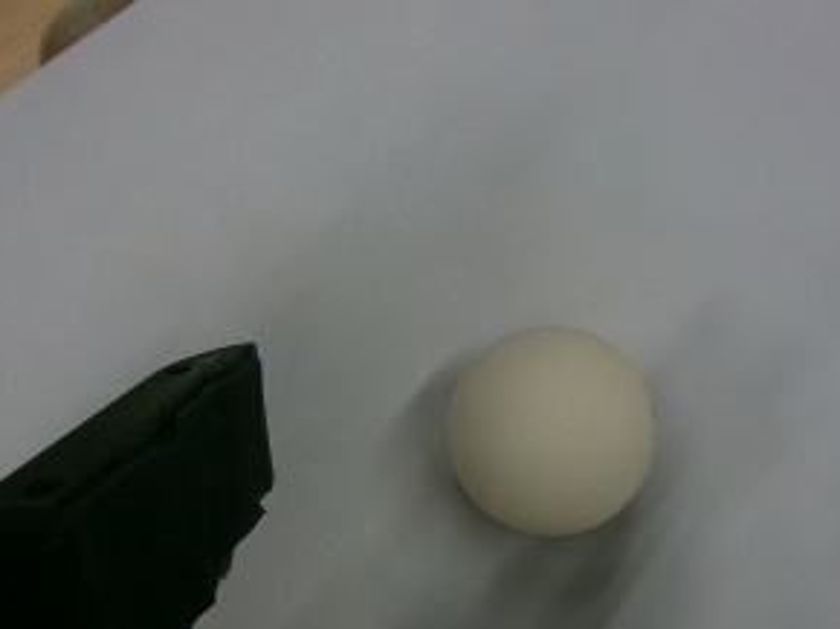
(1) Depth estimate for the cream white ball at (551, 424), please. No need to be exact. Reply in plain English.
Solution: Depth: 0.11 metres.
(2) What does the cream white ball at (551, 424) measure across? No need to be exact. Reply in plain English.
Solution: About 0.04 metres.
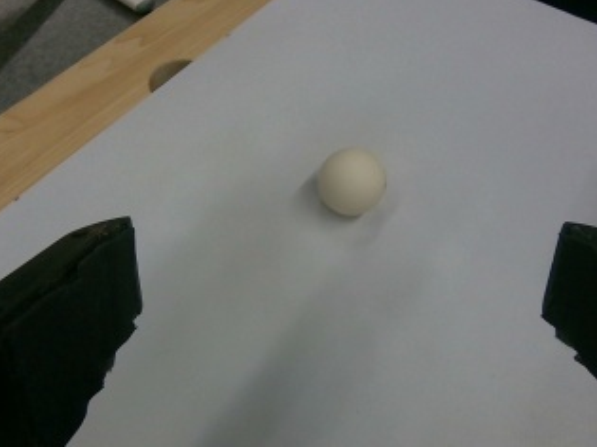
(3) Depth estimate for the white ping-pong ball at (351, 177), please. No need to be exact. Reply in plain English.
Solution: Depth: 0.23 metres.
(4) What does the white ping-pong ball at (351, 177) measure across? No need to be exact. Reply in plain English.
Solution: About 0.04 metres.
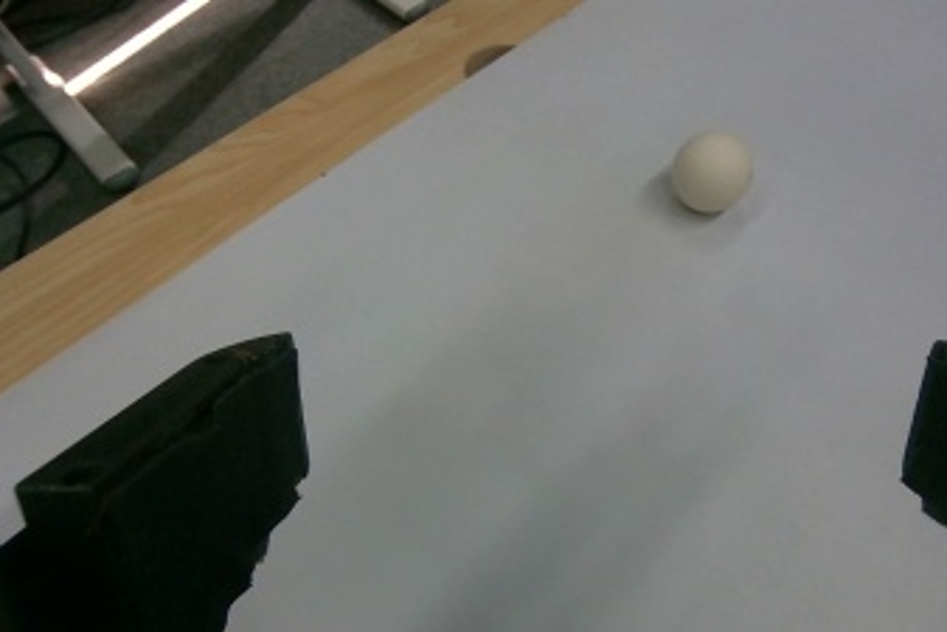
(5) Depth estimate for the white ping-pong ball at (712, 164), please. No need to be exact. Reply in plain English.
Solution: Depth: 0.30 metres.
